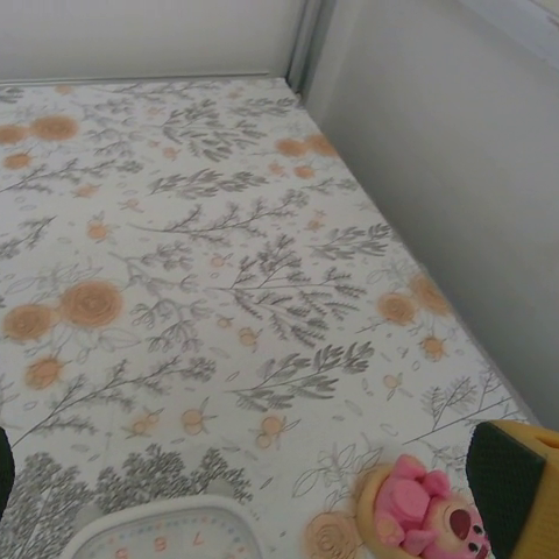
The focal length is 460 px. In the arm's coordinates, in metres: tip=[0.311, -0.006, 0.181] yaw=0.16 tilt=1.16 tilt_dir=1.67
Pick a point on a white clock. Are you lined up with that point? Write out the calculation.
White clock: pixel (204, 526)
Spot straight below the gripper: below the image
Error right in the image ≈ 0.001 m
Error up in the image ≈ 0.010 m
Image right, in the arm's axes = (cos(yaw), sin(yaw)) = (cos(0.16), sin(0.16)) = (0.987, 0.159)
Image up, in the arm's axes = (-sin(yaw), cos(yaw)) = (-0.159, 0.987)
Move = error right * image right + error up * image up = 0.001 * (0.987, 0.159) + 0.010 * (-0.159, 0.987) = (-0.001, 0.010) m
New position = tip + move = (0.311, -0.006) + (-0.001, 0.010) = (0.310, 0.004) m
Distance to move = sqrt((-0.001)^2 + 0.010^2) = 0.010 m
Lined up (within 0.02 m)? 0.010 < 0.02, so yes
